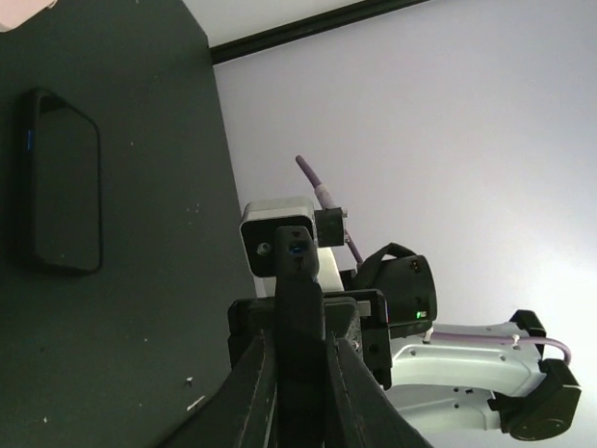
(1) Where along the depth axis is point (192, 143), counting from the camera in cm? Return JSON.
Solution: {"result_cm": 62.0}
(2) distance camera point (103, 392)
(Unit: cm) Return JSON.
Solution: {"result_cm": 30.9}
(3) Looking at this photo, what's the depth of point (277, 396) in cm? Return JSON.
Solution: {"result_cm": 8.2}
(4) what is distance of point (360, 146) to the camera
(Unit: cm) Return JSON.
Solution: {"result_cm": 84.4}
